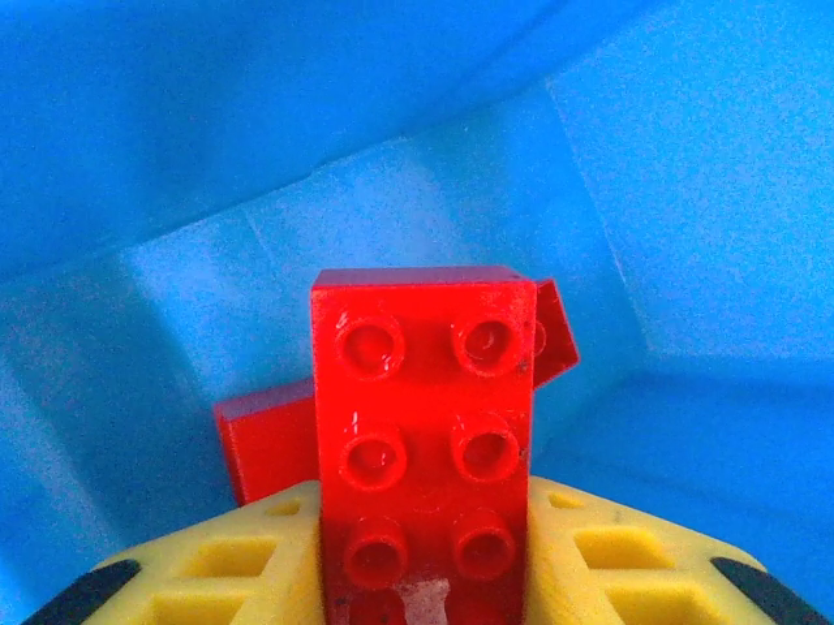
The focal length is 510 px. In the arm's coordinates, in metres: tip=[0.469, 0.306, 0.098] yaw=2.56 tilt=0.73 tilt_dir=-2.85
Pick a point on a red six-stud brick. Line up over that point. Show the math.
Red six-stud brick: pixel (424, 404)
Spot straight below the gripper: (424, 505)
Gap right in the picture ≈ -0.012 m
Gap up in the picture ≈ 0.021 m
Picture right, in the arm's axes = (cos(yaw), sin(yaw)) = (cos(2.56), sin(2.56)) = (-0.836, 0.549)
Picture up, in the arm's axes = (-sin(yaw), cos(yaw)) = (-0.549, -0.836)
Move = gap right × picture right + gap up × picture up = -0.012 × (-0.836, 0.549) + 0.021 × (-0.549, -0.836) = (-0.001, -0.024) m
New position = tip + move = (0.469, 0.306) + (-0.001, -0.024) = (0.468, 0.282) m
Length of the move = √((-0.001)² + (-0.024)²) = 0.024 m
Lined up before the move (within 0.02 m)? 0.024 ≥ 0.02, so no
